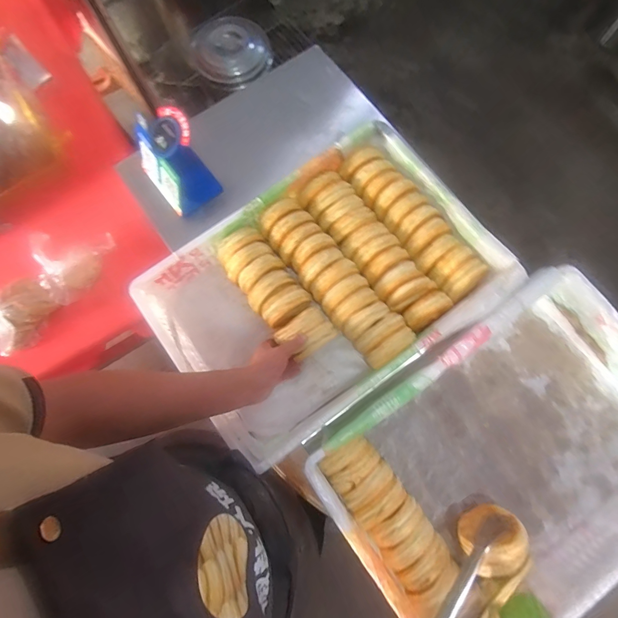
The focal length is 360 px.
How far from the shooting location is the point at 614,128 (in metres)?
1.700

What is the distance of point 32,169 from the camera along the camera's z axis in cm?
92.8

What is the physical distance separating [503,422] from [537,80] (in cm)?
181.3

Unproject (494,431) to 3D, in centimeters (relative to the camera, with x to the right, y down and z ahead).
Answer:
(35.7, 23.6, 68.5)

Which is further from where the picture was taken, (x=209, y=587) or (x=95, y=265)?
(x=95, y=265)

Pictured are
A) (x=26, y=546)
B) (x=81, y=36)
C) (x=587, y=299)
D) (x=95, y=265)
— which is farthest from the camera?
(x=81, y=36)

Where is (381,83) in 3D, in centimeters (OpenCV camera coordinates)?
(35.9, -111.9, 176.7)

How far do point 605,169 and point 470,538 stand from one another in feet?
6.232

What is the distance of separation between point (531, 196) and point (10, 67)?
2.017 meters

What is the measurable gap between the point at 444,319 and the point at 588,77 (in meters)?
1.941

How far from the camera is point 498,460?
2.195 feet

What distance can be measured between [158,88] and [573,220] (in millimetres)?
2179

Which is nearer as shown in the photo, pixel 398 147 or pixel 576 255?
pixel 398 147

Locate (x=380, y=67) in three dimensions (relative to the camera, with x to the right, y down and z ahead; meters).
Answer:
(0.358, -1.209, 1.784)

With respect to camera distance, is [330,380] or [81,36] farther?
[81,36]

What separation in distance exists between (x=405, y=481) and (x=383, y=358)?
250 millimetres

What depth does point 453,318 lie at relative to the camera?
0.631m

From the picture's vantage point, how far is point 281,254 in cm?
71.1

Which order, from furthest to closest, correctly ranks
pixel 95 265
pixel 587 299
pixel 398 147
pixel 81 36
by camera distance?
pixel 81 36, pixel 95 265, pixel 398 147, pixel 587 299

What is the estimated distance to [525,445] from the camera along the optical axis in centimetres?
68.7

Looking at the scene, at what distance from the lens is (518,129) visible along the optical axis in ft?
5.629

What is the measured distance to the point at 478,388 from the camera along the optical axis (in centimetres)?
71.0

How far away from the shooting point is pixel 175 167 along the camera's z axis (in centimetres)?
74.4
